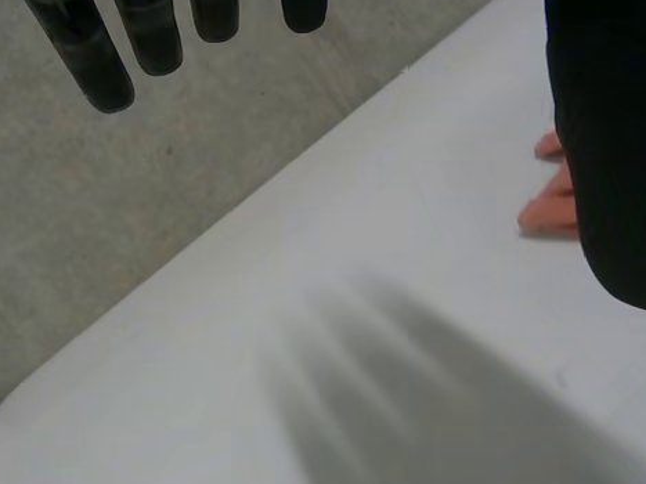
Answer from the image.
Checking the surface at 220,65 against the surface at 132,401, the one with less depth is the surface at 132,401.
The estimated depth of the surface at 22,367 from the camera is six hundred forty-one millimetres.
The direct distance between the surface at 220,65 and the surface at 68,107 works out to one hundred seventy-five millimetres.
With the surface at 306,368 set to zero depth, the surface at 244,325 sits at eighty-six millimetres.
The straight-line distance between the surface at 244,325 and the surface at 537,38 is three hundred seventy millimetres.
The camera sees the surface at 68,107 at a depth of five hundred ninety millimetres.
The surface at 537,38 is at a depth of four hundred ninety-six millimetres.
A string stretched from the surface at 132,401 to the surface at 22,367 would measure three hundred ten millimetres.
